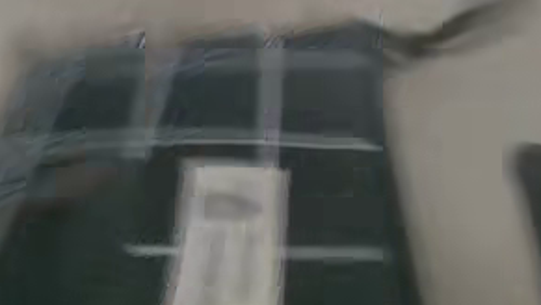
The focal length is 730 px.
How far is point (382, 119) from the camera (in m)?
0.214
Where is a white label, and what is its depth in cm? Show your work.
Location: (224, 278)
Edge pixels: (179, 249), (279, 254)
Size in the image = √((279 − 179)² + (254 − 249)²) = 100 px
Actual size ≈ 2.5 cm
Depth = focal length × actual size ÷ size in the image = 730 × 2.5 ÷ 100 = 18.2 cm
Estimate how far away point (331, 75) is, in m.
0.234
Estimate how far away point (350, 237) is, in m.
0.181
